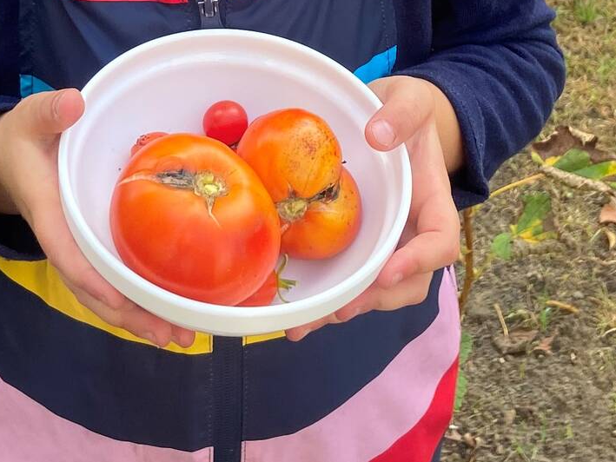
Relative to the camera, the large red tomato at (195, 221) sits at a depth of 555 mm.
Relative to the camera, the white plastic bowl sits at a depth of 648 mm.
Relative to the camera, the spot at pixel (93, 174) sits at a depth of 611 mm.
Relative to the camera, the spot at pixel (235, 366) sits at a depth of 702 mm.
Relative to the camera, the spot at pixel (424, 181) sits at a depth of 626 mm.
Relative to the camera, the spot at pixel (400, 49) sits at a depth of 738 mm.
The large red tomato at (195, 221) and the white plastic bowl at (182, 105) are 108 mm apart.
